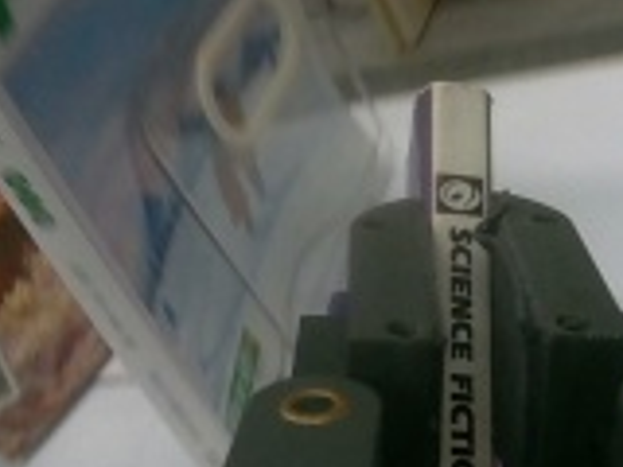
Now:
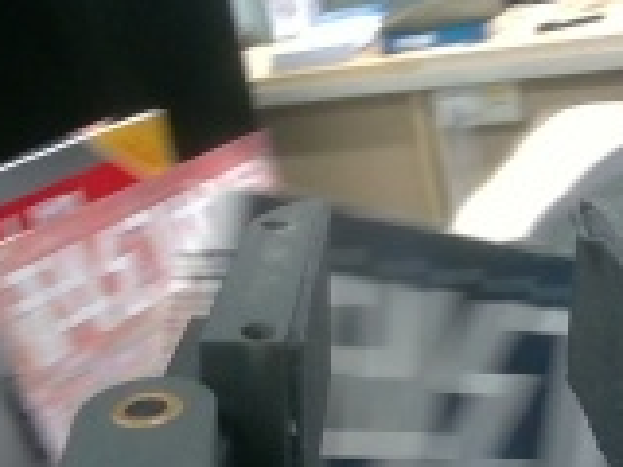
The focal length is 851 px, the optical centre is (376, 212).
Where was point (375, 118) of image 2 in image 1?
out of view
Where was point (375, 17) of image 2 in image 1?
out of view
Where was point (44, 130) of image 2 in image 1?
out of view
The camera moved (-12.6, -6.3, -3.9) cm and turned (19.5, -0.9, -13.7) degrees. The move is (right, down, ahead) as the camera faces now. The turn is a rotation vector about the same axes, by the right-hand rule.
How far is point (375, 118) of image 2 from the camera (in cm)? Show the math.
Same point in image 1: out of view, so can't triangulate
Depth by eye ≈ 179.8 cm
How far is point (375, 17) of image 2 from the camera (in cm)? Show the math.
Same point in image 1: out of view, so can't triangulate
Depth by eye ≈ 196.1 cm
